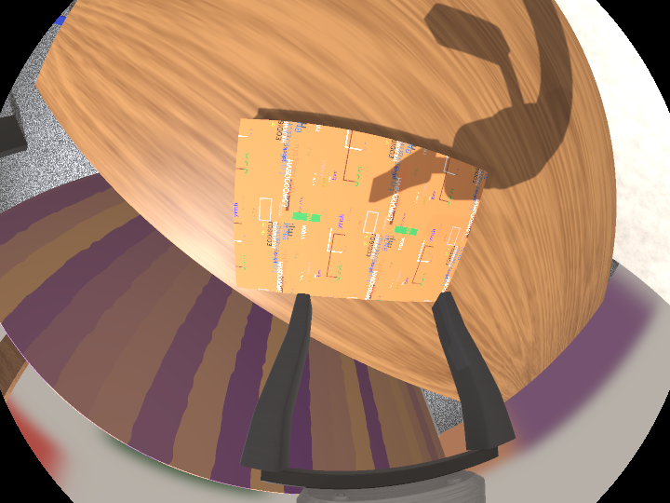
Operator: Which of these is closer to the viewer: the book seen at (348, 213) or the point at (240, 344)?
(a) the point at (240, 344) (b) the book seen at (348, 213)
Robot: (b)
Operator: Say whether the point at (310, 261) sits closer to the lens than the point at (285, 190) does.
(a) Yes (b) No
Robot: (b)
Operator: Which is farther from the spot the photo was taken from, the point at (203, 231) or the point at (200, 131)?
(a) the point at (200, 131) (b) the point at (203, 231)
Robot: (b)
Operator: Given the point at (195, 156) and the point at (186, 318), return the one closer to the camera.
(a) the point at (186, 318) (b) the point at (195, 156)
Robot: (b)
